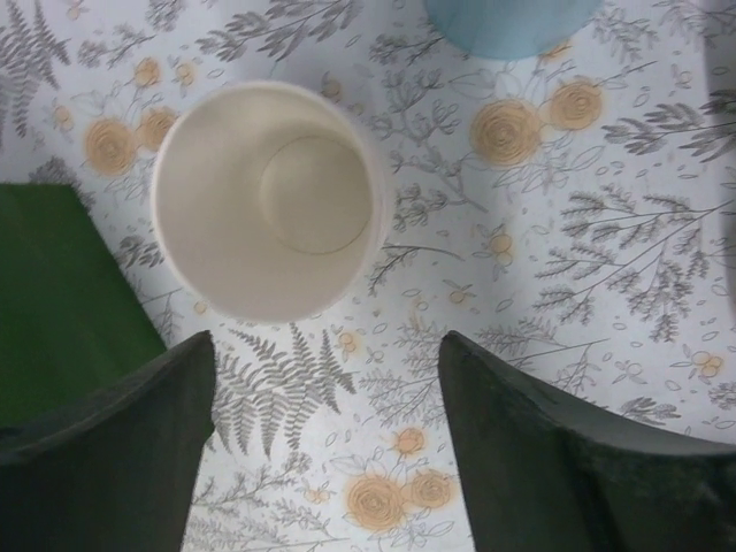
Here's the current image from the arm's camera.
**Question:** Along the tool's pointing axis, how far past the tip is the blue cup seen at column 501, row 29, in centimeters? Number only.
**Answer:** 17.8

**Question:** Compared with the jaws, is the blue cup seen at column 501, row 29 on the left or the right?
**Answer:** right

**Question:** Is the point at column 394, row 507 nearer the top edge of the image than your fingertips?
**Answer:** no

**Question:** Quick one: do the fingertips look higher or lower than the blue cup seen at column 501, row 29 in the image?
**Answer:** lower

